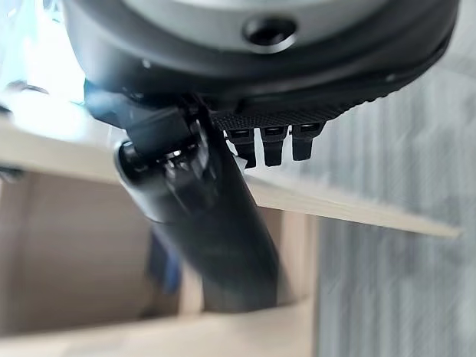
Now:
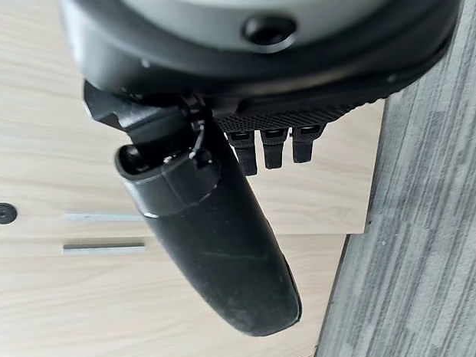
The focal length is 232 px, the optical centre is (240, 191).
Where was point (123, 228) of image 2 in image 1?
[100, 335]
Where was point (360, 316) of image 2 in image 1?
out of view
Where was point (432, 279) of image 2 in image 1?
[387, 342]
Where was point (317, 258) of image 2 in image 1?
[288, 333]
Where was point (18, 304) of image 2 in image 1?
out of view
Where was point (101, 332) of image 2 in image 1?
out of view
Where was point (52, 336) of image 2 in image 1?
out of view
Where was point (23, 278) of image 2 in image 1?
out of view
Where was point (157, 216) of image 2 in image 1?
on the gripper
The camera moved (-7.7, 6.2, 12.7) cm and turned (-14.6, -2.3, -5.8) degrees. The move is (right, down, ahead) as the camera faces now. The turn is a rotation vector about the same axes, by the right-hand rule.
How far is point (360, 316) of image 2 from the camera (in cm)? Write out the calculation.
Same point in image 1: out of view, so can't triangulate
Estimated depth ~ 66.6 cm
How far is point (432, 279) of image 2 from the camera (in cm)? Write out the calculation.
Same point in image 1: (387, 342)
Lens distortion: small
With the camera's turn undone = (387, 342) rotated by (14.6, 2.3, 5.8) degrees = (369, 283)
Parallax in x = 369 - 432 = -63 px
Pixels from centre = 369 - 240 = 129 px
Depth = (focal length * move right - pixels from centre * move ahead) / parallax = (232 * (-7.7) - 129 * 12.7) / (-63) = (-1786.4 - 1638.3) / (-63) = -3424.7 / (-63) = 54.4 cm
